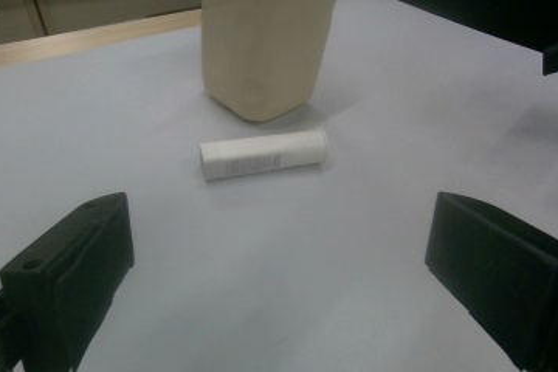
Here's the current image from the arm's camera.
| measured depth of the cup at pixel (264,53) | 0.228m |
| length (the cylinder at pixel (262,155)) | 0.088m |
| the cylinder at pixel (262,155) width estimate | 0.023m |
